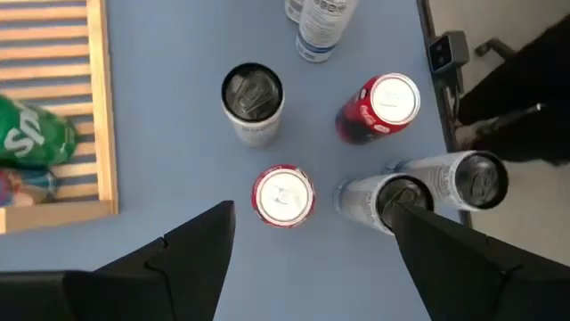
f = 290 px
Which side of the red can at <380, 110>, left or right from the camera's view, can a gripper come in from sideways with no risk of bumping the green aluminium Sprite can at <38, 134>?
right
Suppose the red can at <380, 110> leans over sideways onto the green aluminium Sprite can at <38, 134>. Which side of the red can at <380, 110> should be propped, right or left, camera's view?
left
